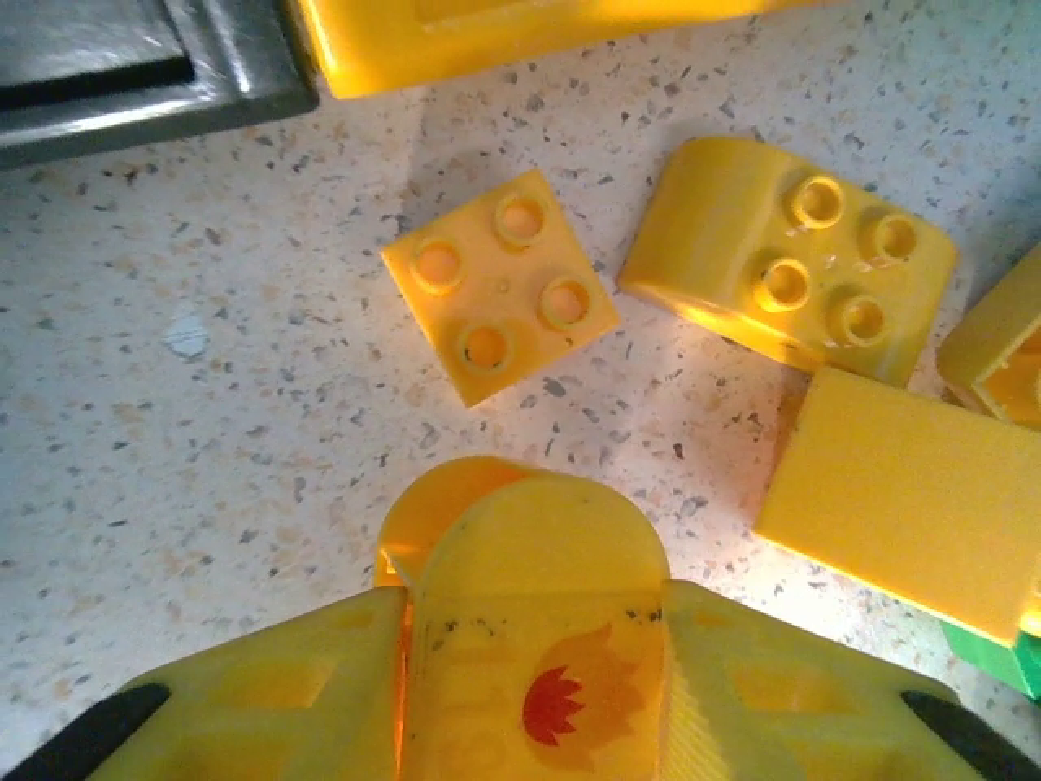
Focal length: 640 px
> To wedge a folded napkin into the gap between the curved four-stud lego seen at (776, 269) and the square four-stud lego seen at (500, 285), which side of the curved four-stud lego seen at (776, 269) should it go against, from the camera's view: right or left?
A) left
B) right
A
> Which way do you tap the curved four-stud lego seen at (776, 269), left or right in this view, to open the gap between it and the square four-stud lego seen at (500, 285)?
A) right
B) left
A
